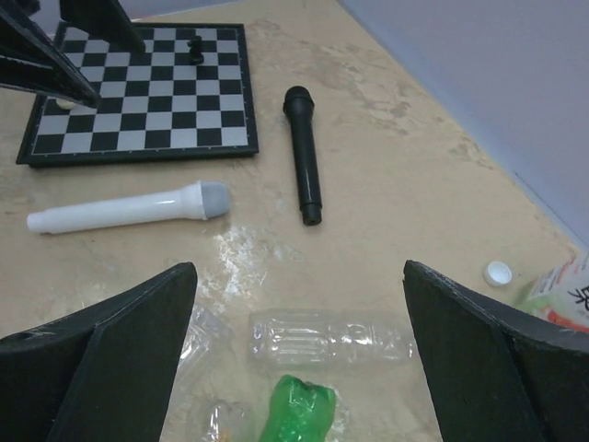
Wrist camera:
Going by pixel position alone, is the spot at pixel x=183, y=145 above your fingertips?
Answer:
Yes.
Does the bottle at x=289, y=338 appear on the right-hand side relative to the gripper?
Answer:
No.
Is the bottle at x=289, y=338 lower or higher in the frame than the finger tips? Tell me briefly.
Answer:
In the frame, the bottle at x=289, y=338 appears lower than the finger tips.
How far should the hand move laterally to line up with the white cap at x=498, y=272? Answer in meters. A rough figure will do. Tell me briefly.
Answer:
0.25 m to the right or so.
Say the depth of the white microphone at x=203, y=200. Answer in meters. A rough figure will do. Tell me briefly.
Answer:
It's about 0.44 m away.
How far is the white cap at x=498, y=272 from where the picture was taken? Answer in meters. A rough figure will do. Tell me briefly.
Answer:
It's roughly 0.46 m from the lens.
